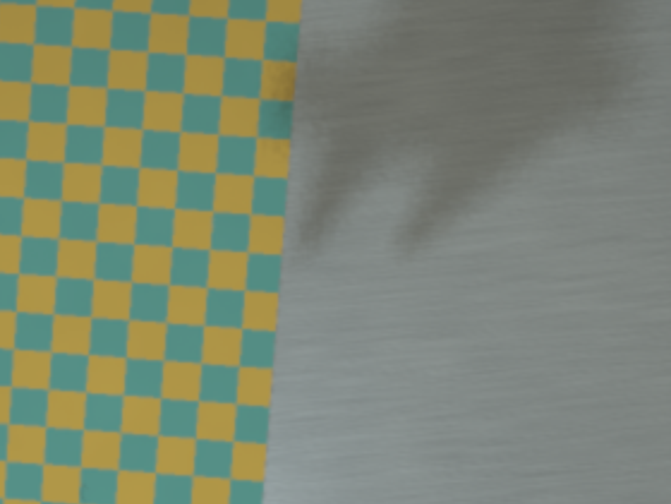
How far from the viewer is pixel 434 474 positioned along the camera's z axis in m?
0.236

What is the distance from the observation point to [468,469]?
239 millimetres

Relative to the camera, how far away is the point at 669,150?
269 mm

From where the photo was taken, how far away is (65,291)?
0.213 meters

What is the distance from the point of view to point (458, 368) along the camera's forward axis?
243 millimetres

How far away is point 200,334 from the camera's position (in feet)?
0.730
